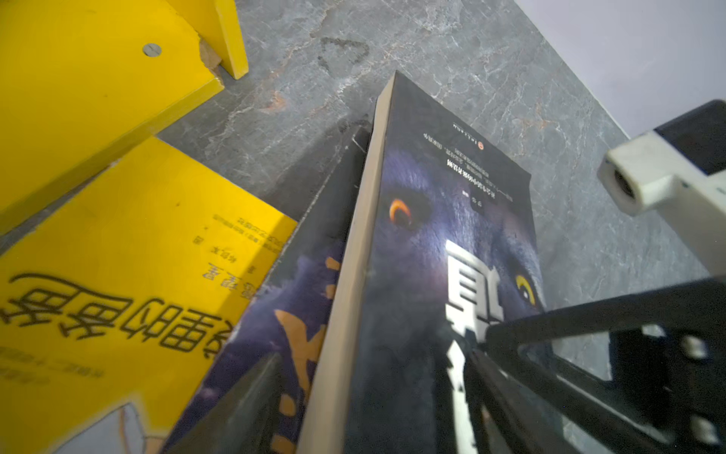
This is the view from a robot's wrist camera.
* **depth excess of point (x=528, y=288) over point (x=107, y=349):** 2 in.
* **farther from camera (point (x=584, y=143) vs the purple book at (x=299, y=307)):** Point (x=584, y=143).
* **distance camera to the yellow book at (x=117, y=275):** 4 in.
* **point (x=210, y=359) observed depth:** 4 in.
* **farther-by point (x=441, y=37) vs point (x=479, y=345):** 5 in.
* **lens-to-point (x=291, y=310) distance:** 4 in.
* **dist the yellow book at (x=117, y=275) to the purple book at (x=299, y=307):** 3 in.
